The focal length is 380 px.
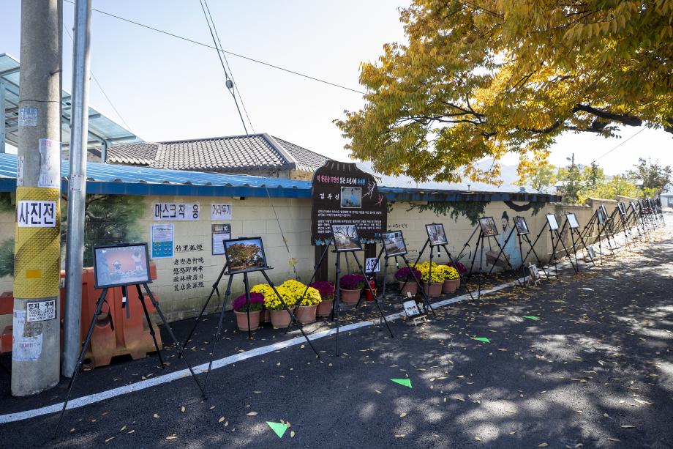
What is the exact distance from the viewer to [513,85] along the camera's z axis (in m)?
8.26

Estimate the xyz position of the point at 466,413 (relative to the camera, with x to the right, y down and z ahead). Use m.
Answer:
(1.25, 1.81, 3.66)

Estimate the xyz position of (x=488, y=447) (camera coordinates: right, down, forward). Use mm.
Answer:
(1252, 1840, 3137)

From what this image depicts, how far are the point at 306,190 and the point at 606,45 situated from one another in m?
5.73

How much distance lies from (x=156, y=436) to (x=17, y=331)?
2.02m

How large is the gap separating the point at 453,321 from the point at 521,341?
119 cm

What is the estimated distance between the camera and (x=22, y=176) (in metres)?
3.94

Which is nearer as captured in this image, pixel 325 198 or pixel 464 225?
pixel 325 198

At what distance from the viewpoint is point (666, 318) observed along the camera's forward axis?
264 inches

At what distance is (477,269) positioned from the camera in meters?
11.4

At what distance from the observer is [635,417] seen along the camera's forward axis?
11.8 feet

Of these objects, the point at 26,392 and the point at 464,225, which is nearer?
the point at 26,392

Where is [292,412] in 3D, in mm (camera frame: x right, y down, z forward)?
(-421, 1811, 3678)

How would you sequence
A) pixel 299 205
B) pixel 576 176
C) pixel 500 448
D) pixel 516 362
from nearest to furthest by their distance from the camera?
pixel 500 448 → pixel 516 362 → pixel 299 205 → pixel 576 176

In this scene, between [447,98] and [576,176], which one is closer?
[447,98]

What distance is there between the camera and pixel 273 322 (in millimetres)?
6145

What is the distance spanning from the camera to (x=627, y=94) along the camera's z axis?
6.17m

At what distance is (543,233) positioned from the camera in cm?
1351

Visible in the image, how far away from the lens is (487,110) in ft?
29.4

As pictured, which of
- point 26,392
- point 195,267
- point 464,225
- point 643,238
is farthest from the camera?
point 643,238

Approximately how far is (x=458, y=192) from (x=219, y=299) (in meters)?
7.41

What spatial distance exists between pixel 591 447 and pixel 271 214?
240 inches

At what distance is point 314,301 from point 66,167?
201 inches
